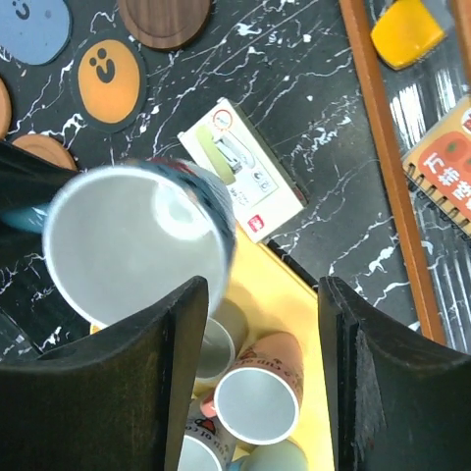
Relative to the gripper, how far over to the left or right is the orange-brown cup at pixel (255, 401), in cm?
left by 1.6
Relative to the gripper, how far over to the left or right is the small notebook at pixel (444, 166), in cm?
right by 14.0
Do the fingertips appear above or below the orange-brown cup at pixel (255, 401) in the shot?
above
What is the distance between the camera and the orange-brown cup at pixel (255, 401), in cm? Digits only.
33.7
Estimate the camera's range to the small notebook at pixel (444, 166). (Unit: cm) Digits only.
30.7
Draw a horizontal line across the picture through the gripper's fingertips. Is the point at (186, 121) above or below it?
above
